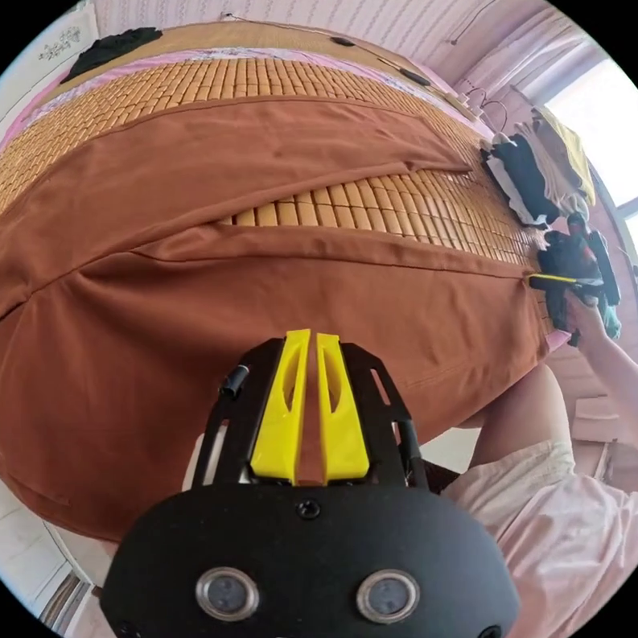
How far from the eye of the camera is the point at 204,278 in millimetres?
207

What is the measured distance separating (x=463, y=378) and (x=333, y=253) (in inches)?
10.08

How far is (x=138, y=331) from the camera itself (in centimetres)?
17.5

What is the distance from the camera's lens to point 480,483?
25.4 centimetres

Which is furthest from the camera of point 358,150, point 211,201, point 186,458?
point 358,150

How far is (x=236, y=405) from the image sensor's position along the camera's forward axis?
0.076m

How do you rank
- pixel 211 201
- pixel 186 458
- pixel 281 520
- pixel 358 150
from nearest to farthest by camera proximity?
1. pixel 281 520
2. pixel 186 458
3. pixel 211 201
4. pixel 358 150

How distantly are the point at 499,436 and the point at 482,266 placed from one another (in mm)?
340

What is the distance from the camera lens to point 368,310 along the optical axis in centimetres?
25.9

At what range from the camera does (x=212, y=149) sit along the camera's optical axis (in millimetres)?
251

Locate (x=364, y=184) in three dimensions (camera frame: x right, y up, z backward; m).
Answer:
(0.070, 0.211, -0.318)

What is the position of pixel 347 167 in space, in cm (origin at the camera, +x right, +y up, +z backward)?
(4.5, 24.2, -31.6)

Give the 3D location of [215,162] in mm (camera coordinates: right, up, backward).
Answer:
(-139, 212, -246)

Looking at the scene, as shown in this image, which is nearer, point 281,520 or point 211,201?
point 281,520

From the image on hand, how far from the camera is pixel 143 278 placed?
7.34 inches

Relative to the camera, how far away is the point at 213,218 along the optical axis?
22.6 cm

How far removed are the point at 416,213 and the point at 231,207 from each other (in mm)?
286

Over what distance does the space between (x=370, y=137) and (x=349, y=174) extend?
0.159 meters

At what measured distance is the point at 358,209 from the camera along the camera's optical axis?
299mm

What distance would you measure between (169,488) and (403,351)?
0.305m

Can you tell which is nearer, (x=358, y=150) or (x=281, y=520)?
(x=281, y=520)

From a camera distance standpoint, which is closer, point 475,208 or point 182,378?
point 182,378

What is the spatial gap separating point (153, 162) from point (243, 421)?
13.99 inches
